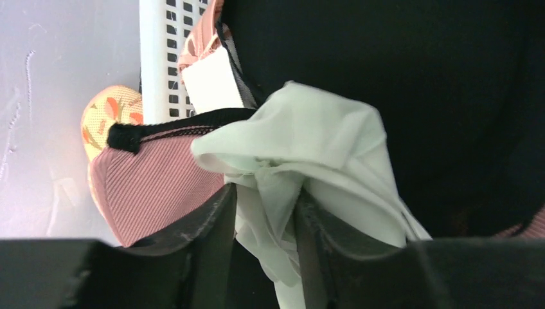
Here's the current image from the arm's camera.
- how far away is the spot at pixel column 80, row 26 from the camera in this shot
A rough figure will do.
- approximately 0.35 metres
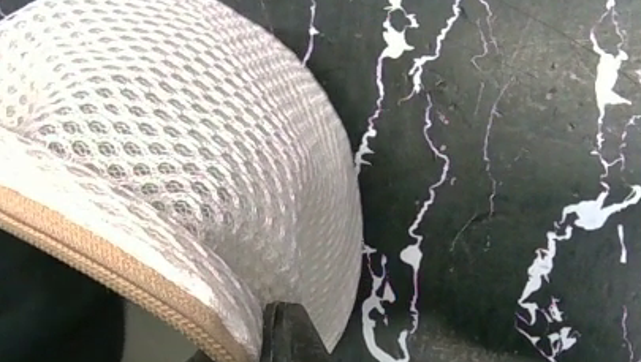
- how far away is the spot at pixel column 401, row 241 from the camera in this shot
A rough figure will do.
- approximately 0.23 metres
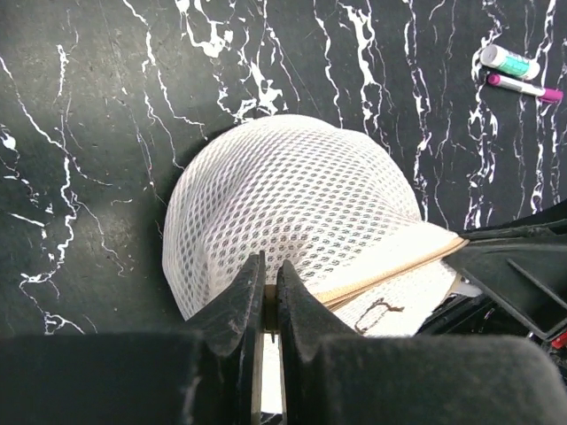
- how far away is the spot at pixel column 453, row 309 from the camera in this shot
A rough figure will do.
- approximately 0.47 metres
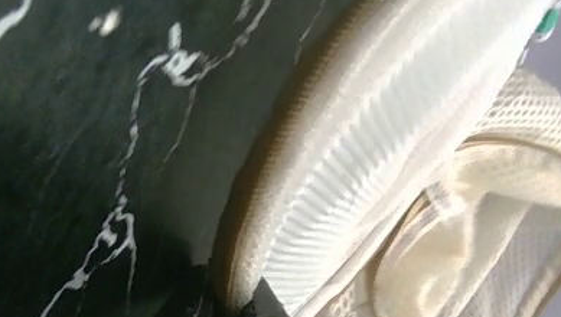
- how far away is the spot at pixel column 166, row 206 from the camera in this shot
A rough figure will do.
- approximately 0.11 metres
